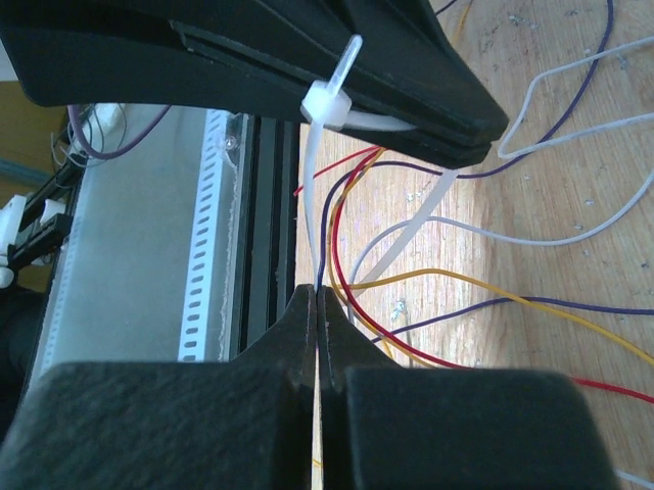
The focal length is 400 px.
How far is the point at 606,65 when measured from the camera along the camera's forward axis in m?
0.175

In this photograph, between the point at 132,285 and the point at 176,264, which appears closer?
the point at 176,264

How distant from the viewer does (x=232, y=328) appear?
11.60 inches

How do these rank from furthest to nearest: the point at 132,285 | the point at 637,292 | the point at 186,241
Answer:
1. the point at 132,285
2. the point at 186,241
3. the point at 637,292

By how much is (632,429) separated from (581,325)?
0.125ft

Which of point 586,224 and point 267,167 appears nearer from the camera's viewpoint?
point 586,224

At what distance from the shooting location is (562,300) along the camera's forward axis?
0.163 meters

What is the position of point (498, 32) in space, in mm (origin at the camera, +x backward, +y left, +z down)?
(-215, -91, -117)

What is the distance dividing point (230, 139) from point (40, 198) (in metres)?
0.633

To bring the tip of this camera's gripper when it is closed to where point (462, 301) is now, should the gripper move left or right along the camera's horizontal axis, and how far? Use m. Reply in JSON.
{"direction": "right", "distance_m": 0.069}

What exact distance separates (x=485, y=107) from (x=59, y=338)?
24.87 inches

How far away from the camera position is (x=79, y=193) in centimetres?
66.5

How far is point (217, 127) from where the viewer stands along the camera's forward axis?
0.387m

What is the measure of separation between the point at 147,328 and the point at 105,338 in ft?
0.326

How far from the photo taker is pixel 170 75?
10.3cm

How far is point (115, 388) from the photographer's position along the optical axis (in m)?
0.032

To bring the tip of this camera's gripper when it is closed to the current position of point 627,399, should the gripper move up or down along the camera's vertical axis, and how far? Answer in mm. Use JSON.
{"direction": "down", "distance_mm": 37}

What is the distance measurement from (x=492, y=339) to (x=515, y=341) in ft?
0.033

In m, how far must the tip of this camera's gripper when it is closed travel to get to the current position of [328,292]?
0.016

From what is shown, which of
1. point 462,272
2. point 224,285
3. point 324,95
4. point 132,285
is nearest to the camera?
point 324,95

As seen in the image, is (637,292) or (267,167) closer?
(637,292)

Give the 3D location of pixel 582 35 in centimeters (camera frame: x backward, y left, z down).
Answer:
(-18.5, -11.8, -9.9)

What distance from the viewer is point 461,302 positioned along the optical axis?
0.629 ft

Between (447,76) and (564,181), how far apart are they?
110 mm

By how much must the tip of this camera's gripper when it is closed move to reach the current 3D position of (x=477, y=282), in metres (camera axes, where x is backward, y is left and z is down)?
(-0.039, -0.075, -0.002)

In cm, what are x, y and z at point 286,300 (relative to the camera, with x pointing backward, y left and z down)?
(-26.8, 2.9, 3.6)

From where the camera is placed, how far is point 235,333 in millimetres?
291
